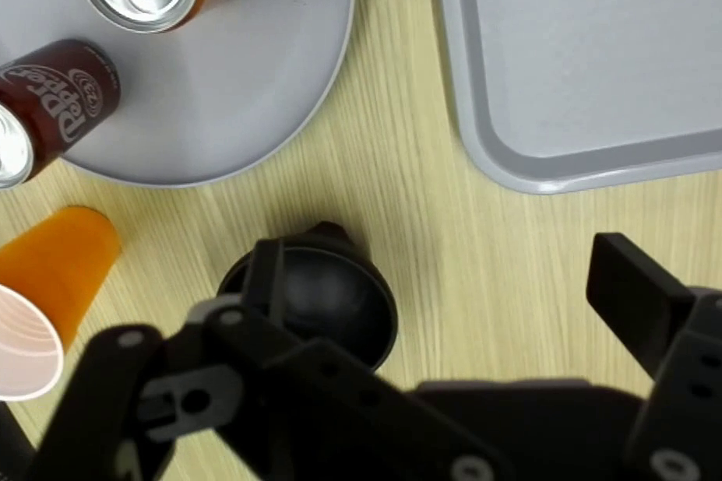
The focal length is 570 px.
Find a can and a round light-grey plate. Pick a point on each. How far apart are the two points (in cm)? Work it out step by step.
Can: at (11, 117), depth: about 27.7 cm
Round light-grey plate: at (226, 78), depth: about 36.6 cm
Difference in the image plane: about 9.6 cm
Depth difference = 36.6 - 27.7 = 8.9 cm
Straight-line distance = sqrt(difference in the image plane^2 + depth difference^2) = sqrt(9.6^2 + 8.9^2) = 13.1 cm
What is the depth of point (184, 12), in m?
0.247
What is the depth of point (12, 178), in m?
0.294
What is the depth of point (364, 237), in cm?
40.9
